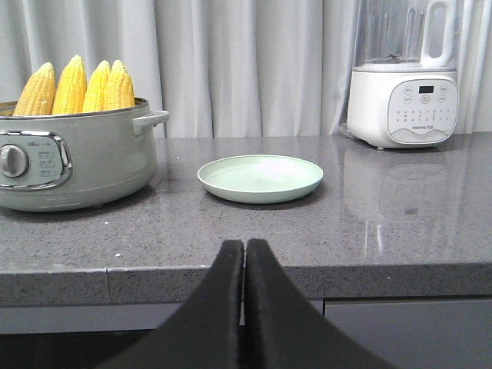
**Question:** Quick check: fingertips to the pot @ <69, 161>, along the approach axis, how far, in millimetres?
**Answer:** Around 350 millimetres

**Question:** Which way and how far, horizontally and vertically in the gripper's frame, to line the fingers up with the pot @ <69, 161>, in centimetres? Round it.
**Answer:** 21 centimetres left, 9 centimetres down

